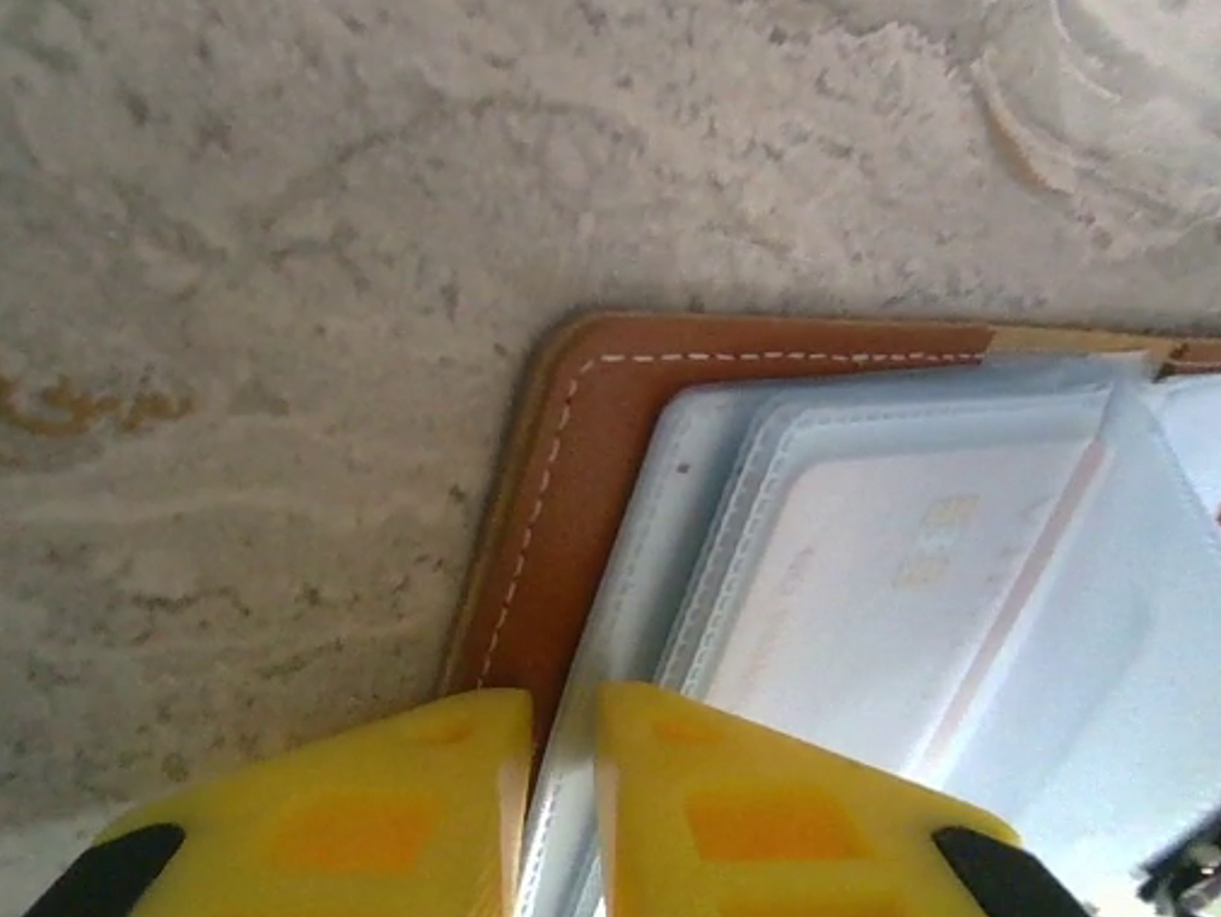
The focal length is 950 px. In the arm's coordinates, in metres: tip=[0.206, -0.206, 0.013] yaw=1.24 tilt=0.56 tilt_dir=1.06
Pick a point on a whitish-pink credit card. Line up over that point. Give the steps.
Whitish-pink credit card: pixel (918, 570)
Where the gripper would land: (551, 728)
Offset right in the image ~ 0.047 m
Offset up in the image ~ 0.001 m
Image right, in the arm's axes = (cos(yaw), sin(yaw)) = (cos(1.24), sin(1.24)) = (0.325, 0.946)
Image up, in the arm's axes = (-sin(yaw), cos(yaw)) = (-0.946, 0.325)
Move = offset right * image right + offset up * image up = 0.047 * (0.325, 0.946) + 0.001 * (-0.946, 0.325) = (0.014, 0.045) m
New position = tip + move = (0.206, -0.206) + (0.014, 0.045) = (0.220, -0.161) m
Length of the move = sqrt(0.014**2 + 0.045**2) = 0.047 m
Lined up already (within 0.02 m)? 0.047 >= 0.02, so no
